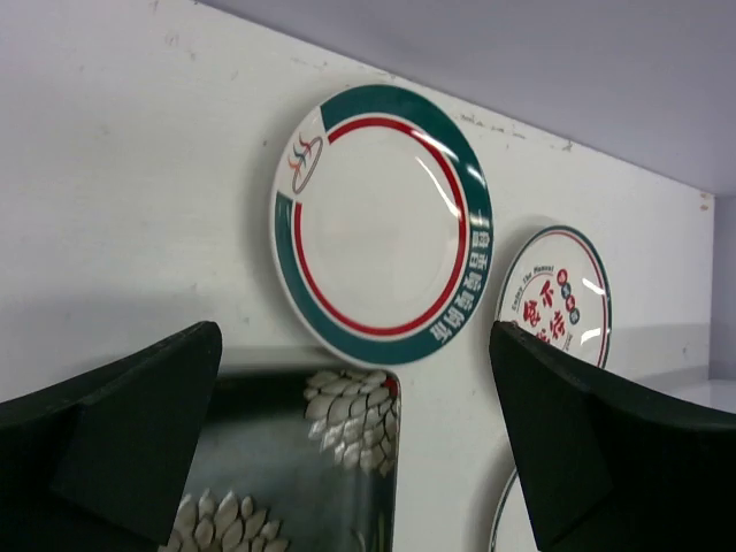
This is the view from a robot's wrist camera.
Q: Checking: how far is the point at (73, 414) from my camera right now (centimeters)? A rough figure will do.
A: 8 centimeters.
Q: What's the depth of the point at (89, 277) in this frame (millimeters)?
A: 227 millimeters.
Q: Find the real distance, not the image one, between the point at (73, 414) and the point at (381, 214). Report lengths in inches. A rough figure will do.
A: 11 inches.
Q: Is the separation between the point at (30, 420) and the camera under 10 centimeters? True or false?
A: True.
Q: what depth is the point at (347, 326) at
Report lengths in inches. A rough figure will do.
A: 12 inches.
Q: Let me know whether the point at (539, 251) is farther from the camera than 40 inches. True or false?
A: False.
